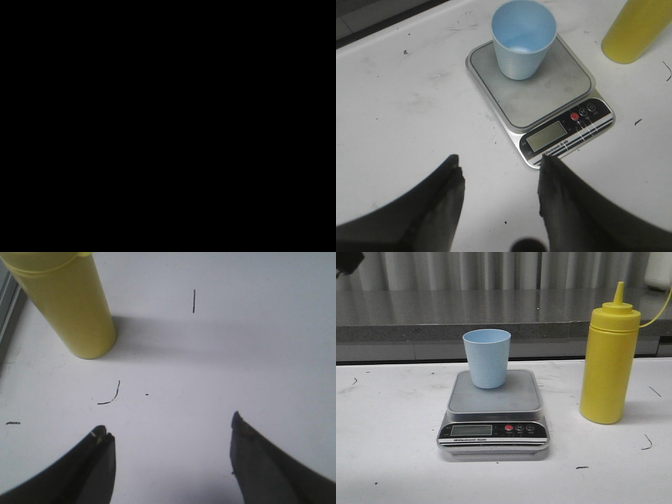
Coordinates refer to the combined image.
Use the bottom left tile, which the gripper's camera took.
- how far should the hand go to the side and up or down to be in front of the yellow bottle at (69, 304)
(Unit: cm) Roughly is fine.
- 9 cm to the left / 5 cm up
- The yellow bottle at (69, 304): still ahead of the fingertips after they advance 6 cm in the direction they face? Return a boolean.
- true
